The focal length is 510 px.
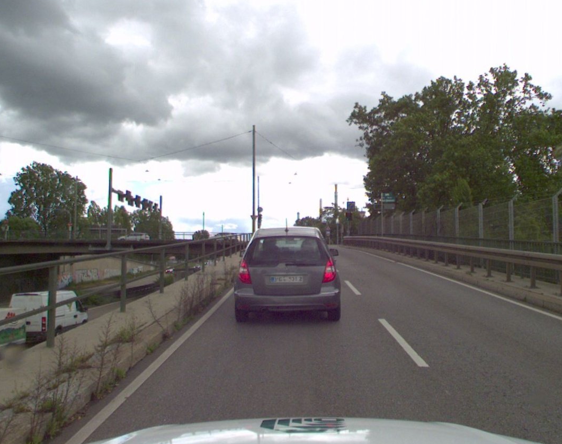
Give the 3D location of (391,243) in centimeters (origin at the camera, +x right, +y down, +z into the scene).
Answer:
(688, 133, 3122)

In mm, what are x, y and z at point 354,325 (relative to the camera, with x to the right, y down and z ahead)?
(1179, 1586, 7969)

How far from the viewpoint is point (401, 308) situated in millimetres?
9545

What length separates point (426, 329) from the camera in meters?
7.67

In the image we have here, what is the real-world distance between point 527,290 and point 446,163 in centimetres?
2258

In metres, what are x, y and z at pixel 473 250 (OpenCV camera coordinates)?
(5.76, 0.85, 15.03)

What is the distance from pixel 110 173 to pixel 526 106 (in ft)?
135

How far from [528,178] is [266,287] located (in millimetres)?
34587

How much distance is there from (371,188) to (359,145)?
12.6 ft

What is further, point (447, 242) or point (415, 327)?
point (447, 242)

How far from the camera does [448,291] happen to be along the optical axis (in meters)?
11.9

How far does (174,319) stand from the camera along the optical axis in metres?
7.92

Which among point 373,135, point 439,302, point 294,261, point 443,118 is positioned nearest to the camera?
point 294,261

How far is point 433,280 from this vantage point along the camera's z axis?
1431 centimetres

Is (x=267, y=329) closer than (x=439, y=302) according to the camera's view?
Yes

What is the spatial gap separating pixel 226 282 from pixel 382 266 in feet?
27.8

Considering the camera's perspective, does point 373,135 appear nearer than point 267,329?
No

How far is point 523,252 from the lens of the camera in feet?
38.3

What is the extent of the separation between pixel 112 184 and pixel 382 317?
170 feet

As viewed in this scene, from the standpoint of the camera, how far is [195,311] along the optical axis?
9.24 meters

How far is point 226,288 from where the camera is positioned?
12933mm

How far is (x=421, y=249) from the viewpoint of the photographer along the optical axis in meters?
24.0

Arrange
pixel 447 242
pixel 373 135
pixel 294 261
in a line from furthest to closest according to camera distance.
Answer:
1. pixel 373 135
2. pixel 447 242
3. pixel 294 261
